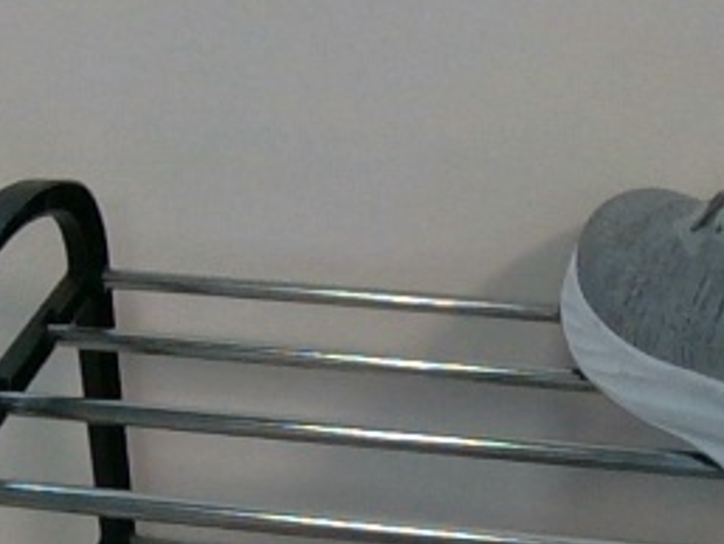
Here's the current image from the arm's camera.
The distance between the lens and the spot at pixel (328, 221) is fifty-five centimetres.
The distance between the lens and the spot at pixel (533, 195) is fifty-three centimetres.
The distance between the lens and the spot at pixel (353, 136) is fifty-three centimetres.
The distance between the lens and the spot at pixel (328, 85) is fifty-two centimetres.
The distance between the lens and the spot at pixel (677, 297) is thirty-nine centimetres.
